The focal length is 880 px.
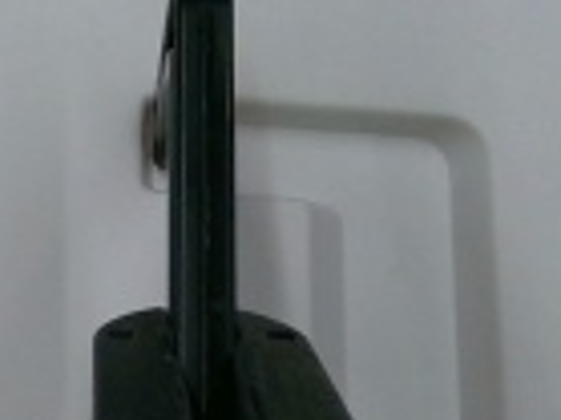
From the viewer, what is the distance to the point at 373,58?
0.572 feet

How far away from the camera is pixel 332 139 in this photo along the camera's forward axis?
169 millimetres

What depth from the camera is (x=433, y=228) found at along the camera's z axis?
0.171m

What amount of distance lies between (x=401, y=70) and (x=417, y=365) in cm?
5.5

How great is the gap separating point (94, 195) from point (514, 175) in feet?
0.255

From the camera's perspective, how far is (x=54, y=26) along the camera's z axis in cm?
16.0

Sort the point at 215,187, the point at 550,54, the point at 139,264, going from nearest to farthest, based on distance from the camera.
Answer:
the point at 215,187 → the point at 139,264 → the point at 550,54

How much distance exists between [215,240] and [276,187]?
69mm

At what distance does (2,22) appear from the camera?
15.7 cm

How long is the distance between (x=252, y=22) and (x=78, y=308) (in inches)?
2.49

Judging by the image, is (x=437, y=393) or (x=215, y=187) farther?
(x=437, y=393)

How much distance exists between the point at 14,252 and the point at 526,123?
0.324ft

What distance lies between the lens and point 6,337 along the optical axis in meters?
0.138

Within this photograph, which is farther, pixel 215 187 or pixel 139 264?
pixel 139 264

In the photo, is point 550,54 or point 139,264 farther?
point 550,54

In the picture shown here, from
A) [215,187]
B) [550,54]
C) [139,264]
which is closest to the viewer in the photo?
[215,187]

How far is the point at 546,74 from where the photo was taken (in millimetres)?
183

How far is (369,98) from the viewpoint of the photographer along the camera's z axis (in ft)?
0.566

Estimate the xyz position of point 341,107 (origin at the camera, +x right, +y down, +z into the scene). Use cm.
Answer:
(1.0, -1.8, 17.1)

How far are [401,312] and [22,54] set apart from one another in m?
0.082

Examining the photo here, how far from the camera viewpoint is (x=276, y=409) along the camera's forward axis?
8.1cm

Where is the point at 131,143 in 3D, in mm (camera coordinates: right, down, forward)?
(-28, -12, 161)

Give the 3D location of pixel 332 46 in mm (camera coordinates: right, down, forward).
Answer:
(9, -30, 173)
